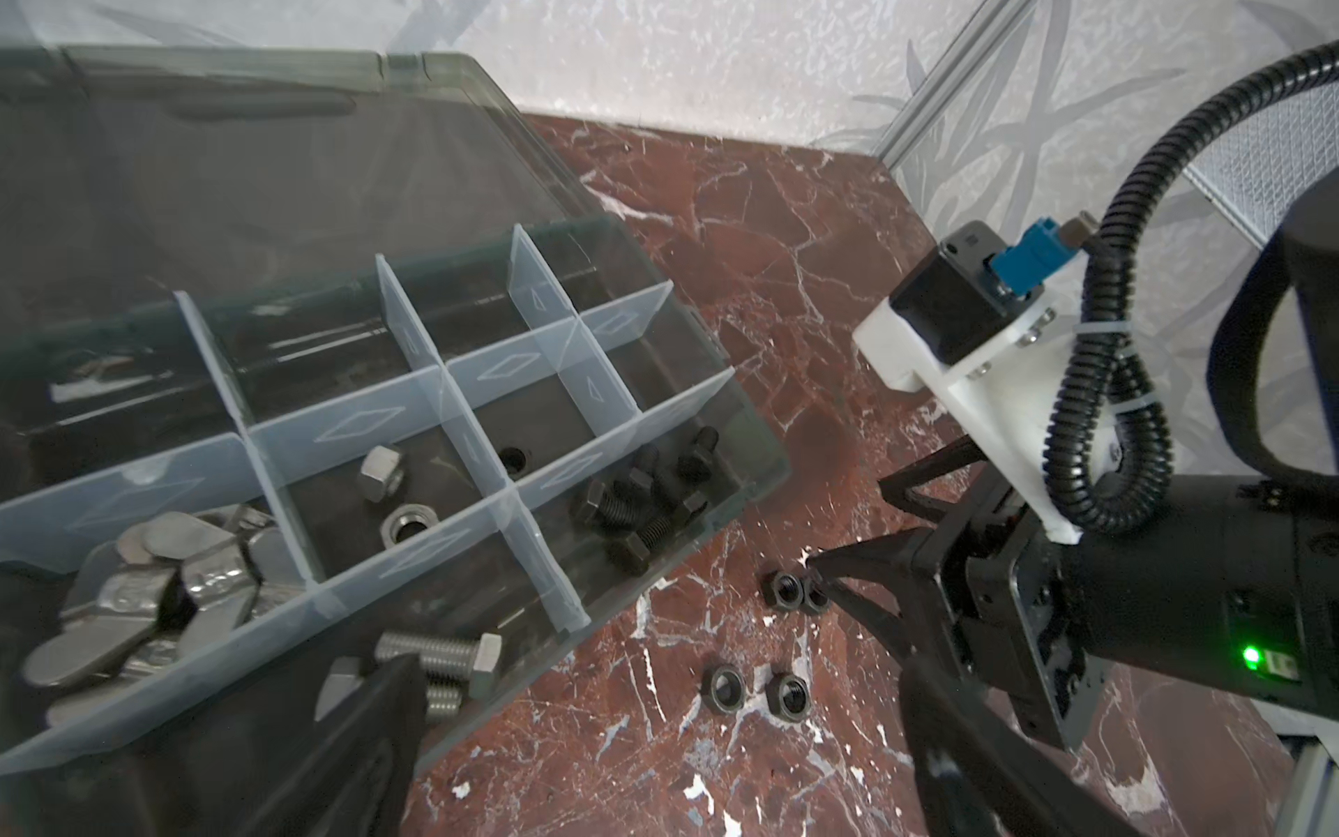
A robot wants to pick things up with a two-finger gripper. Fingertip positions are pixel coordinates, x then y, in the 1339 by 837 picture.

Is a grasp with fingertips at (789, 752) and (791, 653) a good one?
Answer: Yes

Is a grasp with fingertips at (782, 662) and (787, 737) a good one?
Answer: Yes

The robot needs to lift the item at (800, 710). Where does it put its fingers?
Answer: [[780, 653], [789, 747]]

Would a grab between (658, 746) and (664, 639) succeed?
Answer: No

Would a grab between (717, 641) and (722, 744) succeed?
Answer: Yes

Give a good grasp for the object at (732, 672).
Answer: [[717, 644], [723, 739]]

